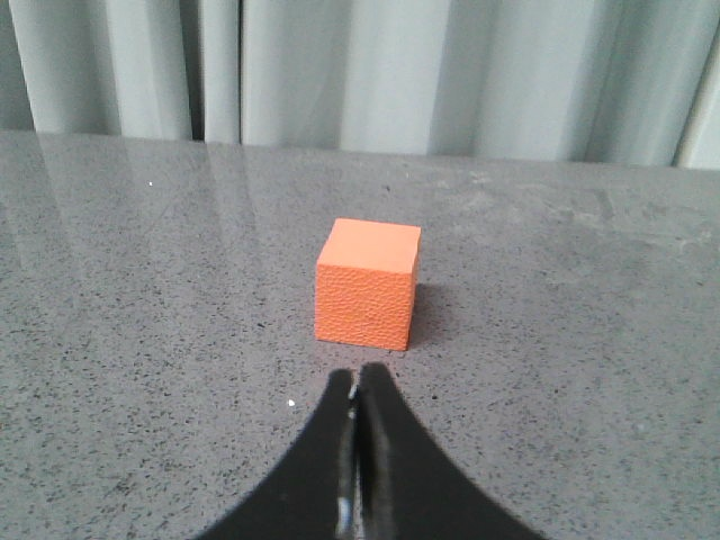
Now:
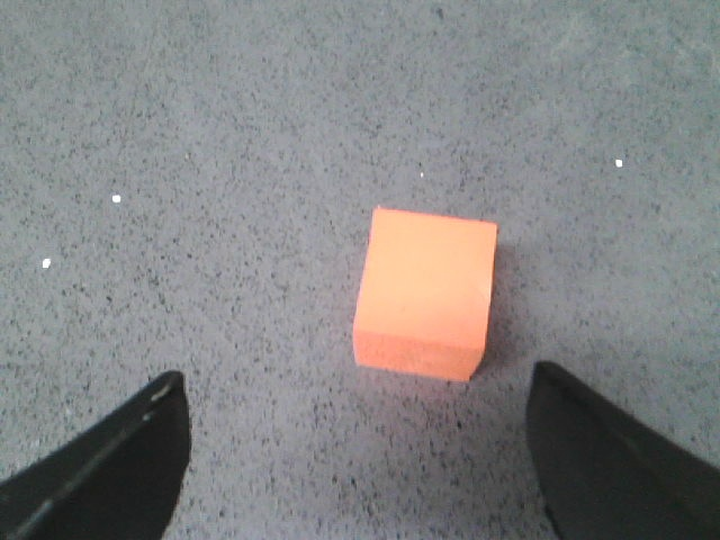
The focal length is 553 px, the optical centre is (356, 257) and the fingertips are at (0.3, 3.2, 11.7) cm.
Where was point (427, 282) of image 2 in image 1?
[371, 246]
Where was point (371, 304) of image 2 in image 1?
[331, 252]
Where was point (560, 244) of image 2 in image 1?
[475, 287]
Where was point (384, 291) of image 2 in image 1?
[340, 248]
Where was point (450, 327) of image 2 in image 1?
[387, 263]
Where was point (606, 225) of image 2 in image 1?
[508, 280]
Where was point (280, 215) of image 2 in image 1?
[264, 265]
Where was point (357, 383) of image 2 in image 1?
[315, 349]
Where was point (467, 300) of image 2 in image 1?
[399, 254]
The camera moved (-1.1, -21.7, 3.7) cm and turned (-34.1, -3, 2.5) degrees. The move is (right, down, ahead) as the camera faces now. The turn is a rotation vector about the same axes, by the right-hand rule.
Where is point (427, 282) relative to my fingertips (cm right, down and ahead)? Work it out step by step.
Same point in image 1: (371, 246)
Lens distortion: small
Corrected for the turn = (371, 246) rotated by (34.1, 3, -2.5) degrees = (399, -136)
Parallax in y = -136 - 282 = -418 px
Pixels from centre = -136 - 257 = -393 px
Depth = (focal length * move down - pixels from centre * move ahead) / parallax = (553 * (-21.7) - (-393) * 3.7) / (-418) = (-12000.1 - (-1454.1)) / (-418) = -10546 / (-418) = 25.2 cm
Right of the camera = (x - centre x) * depth / focal length = (427 - 356) * 25.2 / 553 = 3.2 cm
Down from the camera = (y - centre y) * depth / focal length = (282 - 257) * 25.2 / 553 = 1.1 cm
Offset = (right, down, depth) - fingertips = (3.2, 1.1, 25.2) - (0.3, 3.2, 11.7) = (2.9, -2.1, 13.5) cm
Is that point where the fingertips would close? no
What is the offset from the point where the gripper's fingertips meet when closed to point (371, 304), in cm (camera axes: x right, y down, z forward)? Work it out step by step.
Same point in image 1: (331, 252)
Lens distortion: small
Corrected for the turn = (331, 252) rotated by (34.1, 3, -2.5) degrees = (350, -124)
Parallax in y = -124 - 304 = -428 px
Pixels from centre = -124 - 257 = -381 px
Depth = (focal length * move down - pixels from centre * move ahead) / parallax = (553 * (-21.7) - (-381) * 3.7) / (-428) = (-12000.1 - (-1409.7)) / (-428) = -10590.4 / (-428) = 24.7 cm
Right of the camera = (x - centre x) * depth / focal length = (371 - 356) * 24.7 / 553 = 0.7 cm
Down from the camera = (y - centre y) * depth / focal length = (304 - 257) * 24.7 / 553 = 2.1 cm
Offset = (right, down, depth) - fingertips = (0.7, 2.1, 24.7) - (0.3, 3.2, 11.7) = (0.4, -1.1, 13.0) cm
Is that point where the fingertips would close? no
